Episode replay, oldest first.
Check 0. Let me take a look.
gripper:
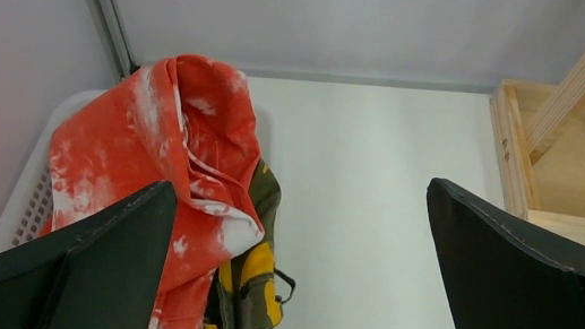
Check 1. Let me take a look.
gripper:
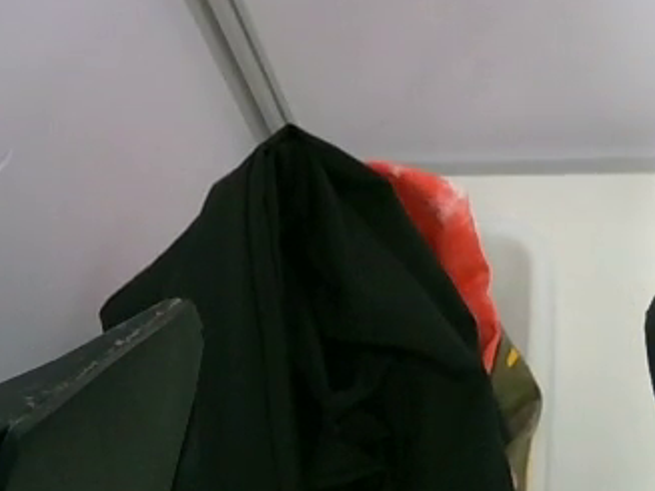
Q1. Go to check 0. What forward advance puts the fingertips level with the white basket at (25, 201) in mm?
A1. 147 mm more.

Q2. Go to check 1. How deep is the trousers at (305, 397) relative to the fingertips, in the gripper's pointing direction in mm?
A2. 64 mm forward.

